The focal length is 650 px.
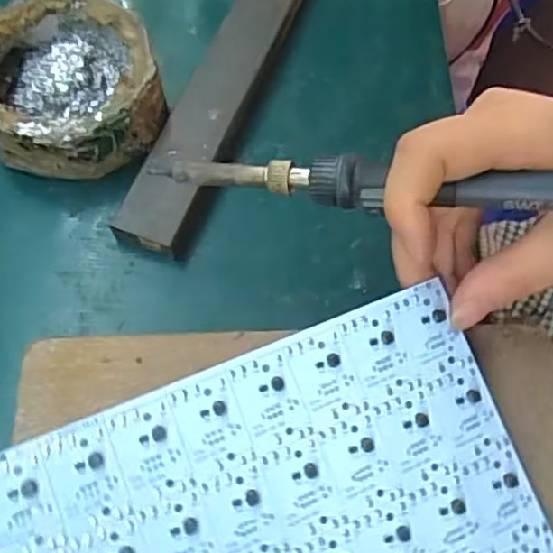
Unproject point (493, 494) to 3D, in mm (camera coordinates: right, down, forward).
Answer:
(75, 74, 234)

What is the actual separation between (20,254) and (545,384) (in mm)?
228

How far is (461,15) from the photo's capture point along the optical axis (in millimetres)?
742

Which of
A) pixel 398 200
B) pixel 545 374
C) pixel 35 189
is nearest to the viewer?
pixel 398 200

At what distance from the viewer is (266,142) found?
320mm

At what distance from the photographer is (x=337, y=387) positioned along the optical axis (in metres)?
0.232

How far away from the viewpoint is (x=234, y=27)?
31.8 cm

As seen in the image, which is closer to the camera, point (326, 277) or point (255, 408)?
point (255, 408)

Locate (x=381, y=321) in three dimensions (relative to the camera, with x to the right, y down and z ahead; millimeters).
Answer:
(37, 15, 237)

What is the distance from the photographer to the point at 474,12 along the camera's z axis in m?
0.739

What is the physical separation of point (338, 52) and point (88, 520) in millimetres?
250

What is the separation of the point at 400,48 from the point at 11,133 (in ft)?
0.664

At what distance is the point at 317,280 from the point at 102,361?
98 mm

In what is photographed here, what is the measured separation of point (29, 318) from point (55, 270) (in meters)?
0.024

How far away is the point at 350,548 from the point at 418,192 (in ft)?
0.389

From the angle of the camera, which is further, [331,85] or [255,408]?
[331,85]

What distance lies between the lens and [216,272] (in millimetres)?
295

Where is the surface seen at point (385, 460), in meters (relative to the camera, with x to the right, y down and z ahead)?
(0.037, 0.062, 0.231)

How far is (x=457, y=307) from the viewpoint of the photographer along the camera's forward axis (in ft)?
0.768

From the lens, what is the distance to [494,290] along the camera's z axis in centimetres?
23.0

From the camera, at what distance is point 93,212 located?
11.79 inches

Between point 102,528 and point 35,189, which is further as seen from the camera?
point 35,189

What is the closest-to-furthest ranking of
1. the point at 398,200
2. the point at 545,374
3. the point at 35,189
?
the point at 398,200, the point at 545,374, the point at 35,189
